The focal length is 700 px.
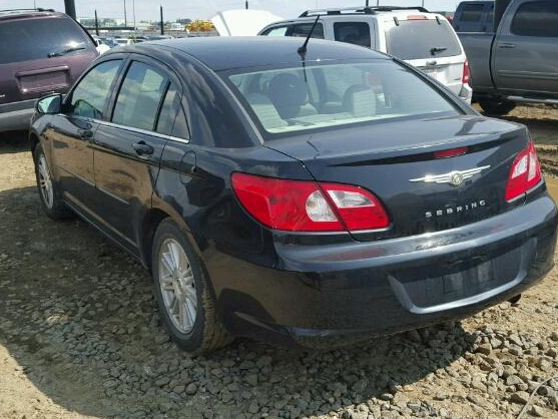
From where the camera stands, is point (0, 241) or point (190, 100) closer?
point (190, 100)

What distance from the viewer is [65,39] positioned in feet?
30.8

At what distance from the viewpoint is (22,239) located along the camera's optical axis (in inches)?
223

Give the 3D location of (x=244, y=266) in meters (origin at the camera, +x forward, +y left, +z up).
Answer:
(2.98, 0.14, -0.24)

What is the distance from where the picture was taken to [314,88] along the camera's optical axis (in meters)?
3.65

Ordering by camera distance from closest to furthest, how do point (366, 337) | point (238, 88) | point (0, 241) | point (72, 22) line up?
point (366, 337), point (238, 88), point (0, 241), point (72, 22)

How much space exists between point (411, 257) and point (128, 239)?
1.95 metres

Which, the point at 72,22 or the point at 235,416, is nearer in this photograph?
the point at 235,416

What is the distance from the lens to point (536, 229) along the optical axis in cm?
323

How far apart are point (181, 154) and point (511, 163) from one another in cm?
156

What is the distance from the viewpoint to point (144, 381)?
3.44 m

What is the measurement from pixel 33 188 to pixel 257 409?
4.97 metres

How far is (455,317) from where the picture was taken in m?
3.01

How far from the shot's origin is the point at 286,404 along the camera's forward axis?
3182 millimetres

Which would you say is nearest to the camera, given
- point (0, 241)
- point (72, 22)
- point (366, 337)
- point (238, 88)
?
point (366, 337)

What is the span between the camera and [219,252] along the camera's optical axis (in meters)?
3.11

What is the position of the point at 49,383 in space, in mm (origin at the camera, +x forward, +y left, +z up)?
(3454, 1129, -856)

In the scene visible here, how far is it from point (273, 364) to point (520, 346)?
1273mm

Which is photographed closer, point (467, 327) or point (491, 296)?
point (491, 296)

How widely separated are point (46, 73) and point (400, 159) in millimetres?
7244

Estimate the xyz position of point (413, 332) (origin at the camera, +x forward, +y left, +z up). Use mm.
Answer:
(3753, -719, -657)

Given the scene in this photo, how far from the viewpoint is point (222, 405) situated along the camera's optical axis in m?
3.20

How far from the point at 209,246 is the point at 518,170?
1.49m
